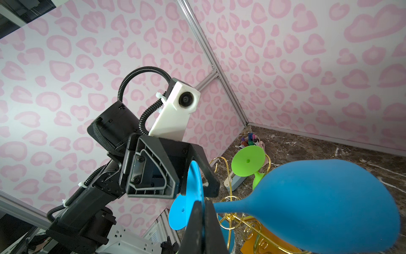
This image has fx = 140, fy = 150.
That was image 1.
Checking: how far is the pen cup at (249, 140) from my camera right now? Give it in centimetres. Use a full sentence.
The distance from the camera to the pen cup at (249, 140) is 68 centimetres.
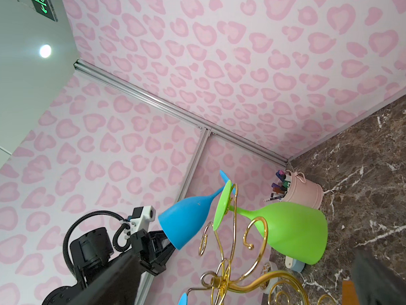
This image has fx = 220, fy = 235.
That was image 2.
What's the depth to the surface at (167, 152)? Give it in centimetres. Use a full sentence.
The surface at (167, 152) lies at roughly 94 centimetres from the camera.
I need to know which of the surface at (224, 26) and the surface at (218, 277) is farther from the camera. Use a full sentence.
Comparing how far the surface at (224, 26) and the surface at (218, 277) are from the camera, the farther is the surface at (224, 26).
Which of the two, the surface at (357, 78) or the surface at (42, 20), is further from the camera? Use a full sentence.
Looking at the surface at (357, 78) and the surface at (42, 20), the one further back is the surface at (42, 20).
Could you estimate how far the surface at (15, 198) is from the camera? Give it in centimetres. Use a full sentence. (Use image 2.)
The surface at (15, 198) has a depth from the camera of 82 centimetres.
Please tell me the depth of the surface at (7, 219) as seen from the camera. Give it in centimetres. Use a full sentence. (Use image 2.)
The camera is separated from the surface at (7, 219) by 80 centimetres.
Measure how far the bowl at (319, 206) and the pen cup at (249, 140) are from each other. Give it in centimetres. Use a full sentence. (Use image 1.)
In the real scene, the bowl at (319, 206) and the pen cup at (249, 140) are separated by 58 centimetres, point to point.
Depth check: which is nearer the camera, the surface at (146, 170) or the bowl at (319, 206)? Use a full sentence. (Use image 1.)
For the surface at (146, 170) versus the bowl at (319, 206), closer to the camera is the bowl at (319, 206).
